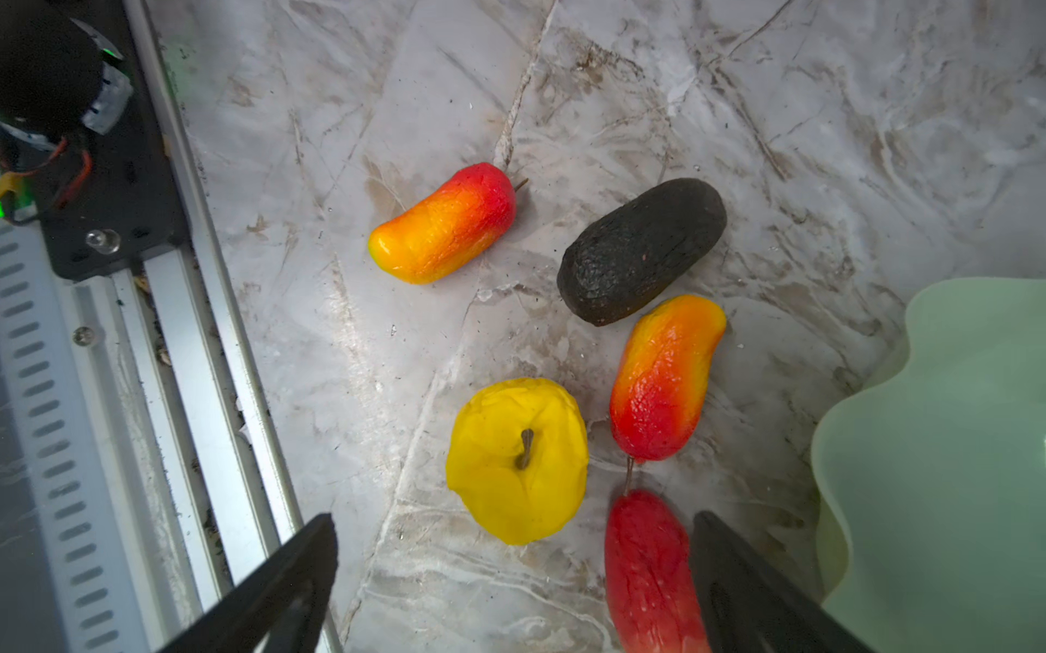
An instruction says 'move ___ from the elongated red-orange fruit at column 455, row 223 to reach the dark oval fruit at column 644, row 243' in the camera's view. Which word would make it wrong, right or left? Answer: Left.
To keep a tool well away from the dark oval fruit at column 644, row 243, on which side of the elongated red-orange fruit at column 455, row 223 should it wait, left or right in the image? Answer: Left.
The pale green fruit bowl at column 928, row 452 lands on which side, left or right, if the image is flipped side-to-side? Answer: Left.
